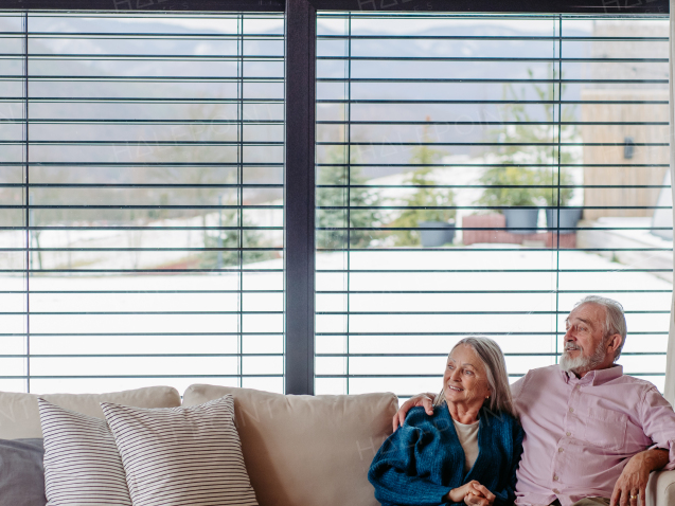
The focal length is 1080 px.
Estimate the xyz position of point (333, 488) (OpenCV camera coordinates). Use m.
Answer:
(-0.01, 0.76, 3.52)

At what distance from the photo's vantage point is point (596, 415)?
3.38 meters

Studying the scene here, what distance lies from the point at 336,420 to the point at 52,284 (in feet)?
4.12

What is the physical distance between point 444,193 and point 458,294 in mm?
393

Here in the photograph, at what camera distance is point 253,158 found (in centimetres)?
410

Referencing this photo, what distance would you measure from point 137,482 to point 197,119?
4.69 feet

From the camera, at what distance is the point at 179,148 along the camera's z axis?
409cm

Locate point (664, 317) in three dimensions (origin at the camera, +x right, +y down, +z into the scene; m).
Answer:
(1.26, 0.25, 4.16)

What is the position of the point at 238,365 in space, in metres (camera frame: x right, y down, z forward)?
(-0.38, 0.43, 4.17)

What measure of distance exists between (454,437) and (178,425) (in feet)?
2.83

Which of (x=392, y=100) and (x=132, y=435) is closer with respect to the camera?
(x=132, y=435)

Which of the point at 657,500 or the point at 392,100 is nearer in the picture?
the point at 657,500

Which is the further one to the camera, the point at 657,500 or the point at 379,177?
the point at 379,177

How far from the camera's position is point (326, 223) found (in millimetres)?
4089

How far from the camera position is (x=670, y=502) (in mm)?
3120

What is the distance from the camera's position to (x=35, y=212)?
4069 mm

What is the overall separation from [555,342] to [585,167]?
2.24ft

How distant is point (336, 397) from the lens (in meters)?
3.69

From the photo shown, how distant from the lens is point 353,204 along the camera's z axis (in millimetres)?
4086

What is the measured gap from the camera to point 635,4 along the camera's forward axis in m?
4.04

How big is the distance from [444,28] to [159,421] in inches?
70.8
